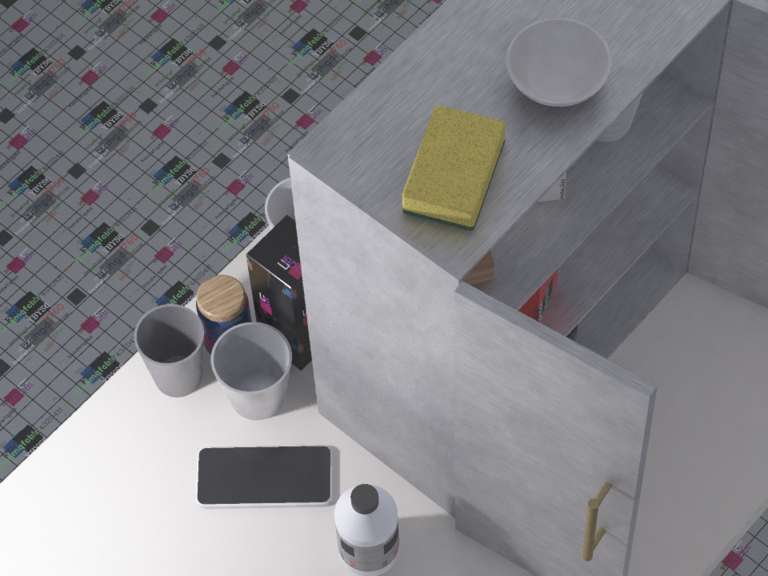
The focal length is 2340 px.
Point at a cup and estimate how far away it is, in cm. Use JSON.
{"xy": [253, 368], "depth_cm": 271.9}
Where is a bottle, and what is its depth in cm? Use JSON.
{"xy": [367, 530], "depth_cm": 250.8}
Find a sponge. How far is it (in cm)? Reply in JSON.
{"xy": [454, 167], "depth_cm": 218.0}
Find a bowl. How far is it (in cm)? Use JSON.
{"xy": [558, 62], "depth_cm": 227.0}
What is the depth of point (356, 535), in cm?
251.3
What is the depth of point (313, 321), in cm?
249.8
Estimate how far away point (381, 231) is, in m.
2.201
